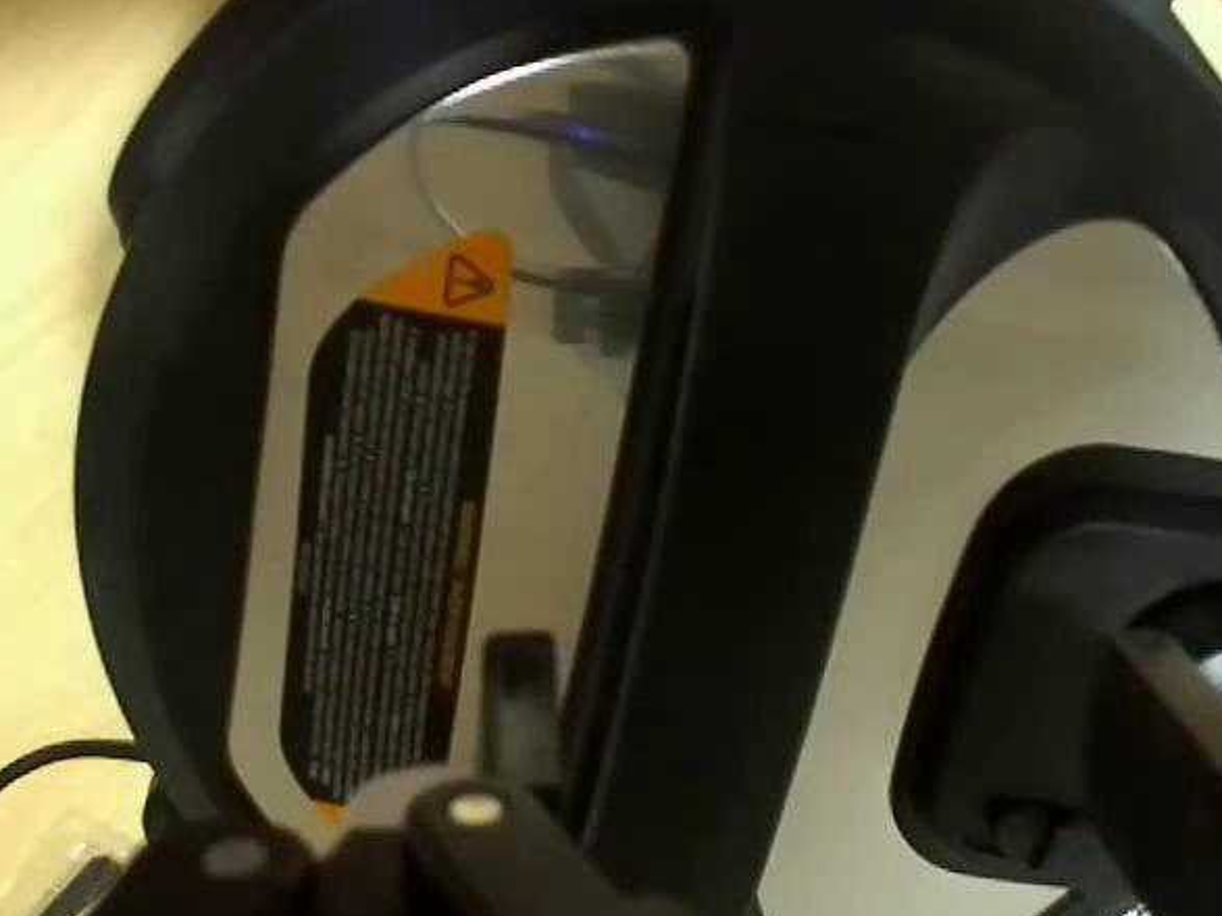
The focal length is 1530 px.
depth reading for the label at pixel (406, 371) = 11.5 inches
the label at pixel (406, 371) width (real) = 1.5 inches
